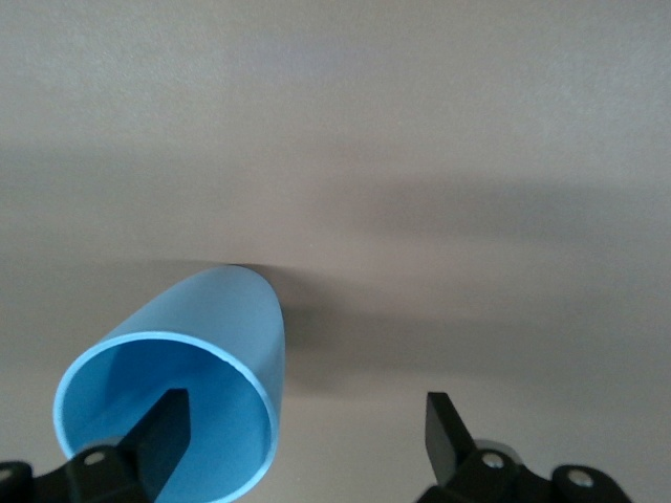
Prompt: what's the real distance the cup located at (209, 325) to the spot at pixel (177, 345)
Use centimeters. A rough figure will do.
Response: 9 cm

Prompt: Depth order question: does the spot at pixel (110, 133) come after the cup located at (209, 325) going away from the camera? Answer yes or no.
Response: yes

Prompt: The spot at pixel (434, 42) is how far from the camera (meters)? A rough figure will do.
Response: 0.20 m

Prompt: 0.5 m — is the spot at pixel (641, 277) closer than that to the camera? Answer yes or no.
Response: yes

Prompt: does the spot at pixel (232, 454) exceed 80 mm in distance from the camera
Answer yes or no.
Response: yes

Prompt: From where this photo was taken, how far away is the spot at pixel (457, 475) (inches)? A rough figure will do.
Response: 4 in

